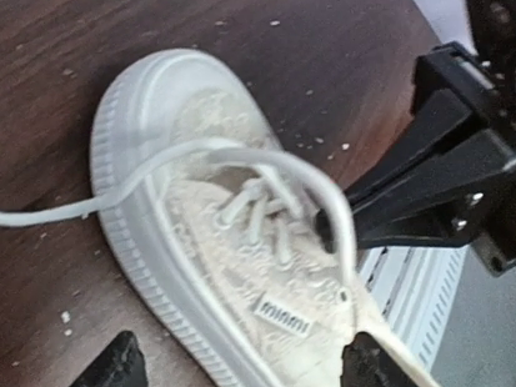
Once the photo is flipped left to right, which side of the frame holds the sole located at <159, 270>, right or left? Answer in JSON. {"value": "right"}
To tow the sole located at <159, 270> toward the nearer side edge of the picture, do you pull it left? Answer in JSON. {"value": "yes"}
